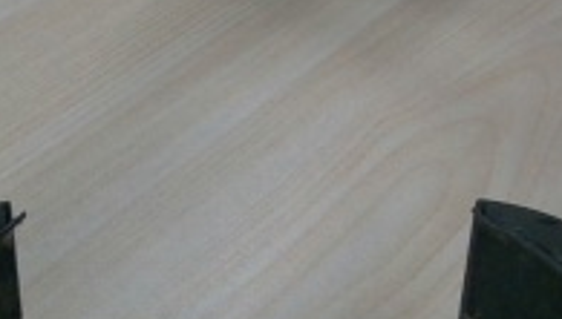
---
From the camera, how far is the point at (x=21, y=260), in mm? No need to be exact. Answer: 138
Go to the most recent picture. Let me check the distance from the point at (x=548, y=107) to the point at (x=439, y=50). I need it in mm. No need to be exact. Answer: 35
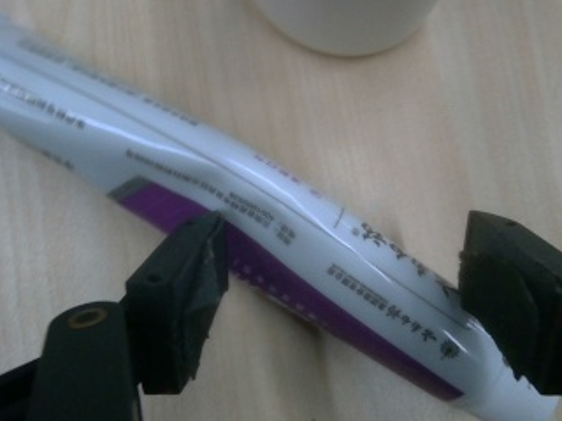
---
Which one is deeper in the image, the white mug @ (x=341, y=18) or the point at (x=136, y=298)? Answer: white mug @ (x=341, y=18)
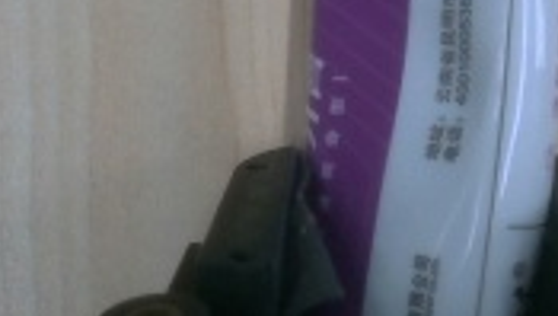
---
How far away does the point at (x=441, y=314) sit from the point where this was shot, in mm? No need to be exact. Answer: 75
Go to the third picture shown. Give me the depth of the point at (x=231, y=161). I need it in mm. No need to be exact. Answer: 114
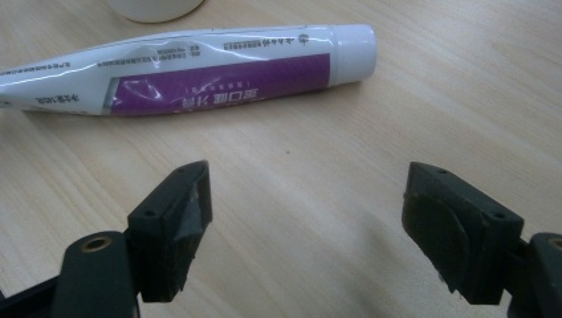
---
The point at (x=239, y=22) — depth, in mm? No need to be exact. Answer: 186
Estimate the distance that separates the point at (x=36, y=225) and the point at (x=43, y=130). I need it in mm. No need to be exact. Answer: 54
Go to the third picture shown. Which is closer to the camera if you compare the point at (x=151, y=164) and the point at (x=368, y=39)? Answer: point at (x=368, y=39)
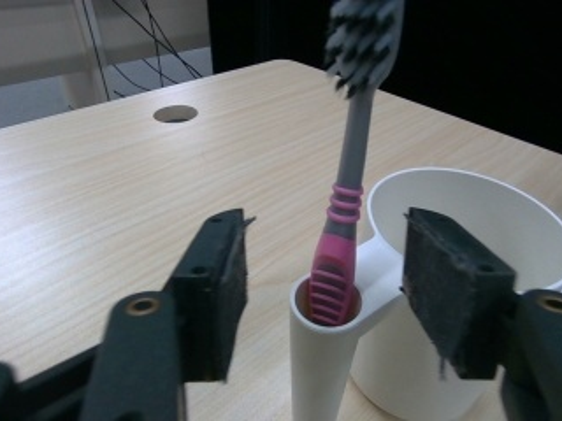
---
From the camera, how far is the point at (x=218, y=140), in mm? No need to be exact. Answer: 397
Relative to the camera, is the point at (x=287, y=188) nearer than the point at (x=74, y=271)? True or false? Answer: False.
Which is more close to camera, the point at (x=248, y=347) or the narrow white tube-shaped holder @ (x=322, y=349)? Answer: narrow white tube-shaped holder @ (x=322, y=349)
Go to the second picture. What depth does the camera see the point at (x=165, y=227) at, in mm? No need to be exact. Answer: 99
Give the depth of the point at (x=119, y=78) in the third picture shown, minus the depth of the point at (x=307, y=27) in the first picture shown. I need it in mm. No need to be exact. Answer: -90
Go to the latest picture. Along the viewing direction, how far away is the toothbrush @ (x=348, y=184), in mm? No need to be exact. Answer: 98
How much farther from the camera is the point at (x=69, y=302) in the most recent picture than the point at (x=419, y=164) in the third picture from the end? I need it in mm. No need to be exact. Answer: 155
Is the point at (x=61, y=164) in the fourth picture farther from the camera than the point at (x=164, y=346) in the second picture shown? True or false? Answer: True.
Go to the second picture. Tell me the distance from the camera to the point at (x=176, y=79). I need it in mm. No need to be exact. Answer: 133
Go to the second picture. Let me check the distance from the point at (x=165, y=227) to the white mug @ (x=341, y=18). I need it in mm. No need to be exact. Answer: 87
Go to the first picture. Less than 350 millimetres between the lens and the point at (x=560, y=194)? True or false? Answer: True.
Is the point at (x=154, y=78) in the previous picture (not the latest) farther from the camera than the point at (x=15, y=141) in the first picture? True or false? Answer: False.
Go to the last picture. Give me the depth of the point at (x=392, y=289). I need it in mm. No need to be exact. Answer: 114
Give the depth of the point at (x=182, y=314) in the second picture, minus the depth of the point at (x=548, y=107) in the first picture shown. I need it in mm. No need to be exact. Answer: -124
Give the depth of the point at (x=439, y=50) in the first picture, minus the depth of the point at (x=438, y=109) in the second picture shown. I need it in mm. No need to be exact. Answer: 64
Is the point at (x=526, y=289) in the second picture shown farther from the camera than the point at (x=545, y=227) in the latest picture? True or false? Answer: False.
